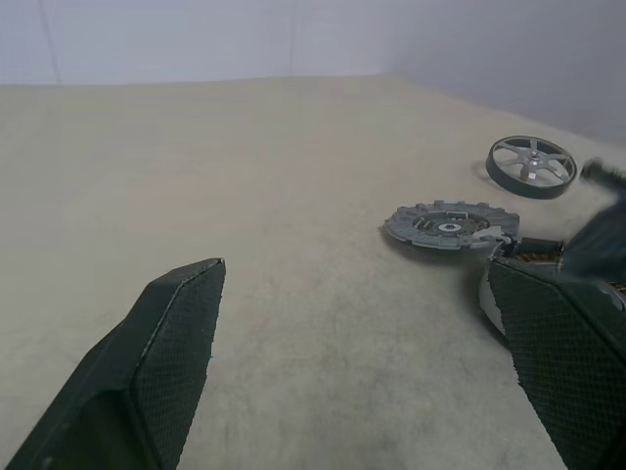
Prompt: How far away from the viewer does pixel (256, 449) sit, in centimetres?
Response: 14.0 centimetres

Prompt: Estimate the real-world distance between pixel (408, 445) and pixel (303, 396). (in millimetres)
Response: 45 millimetres

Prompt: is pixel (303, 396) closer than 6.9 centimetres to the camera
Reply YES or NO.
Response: NO

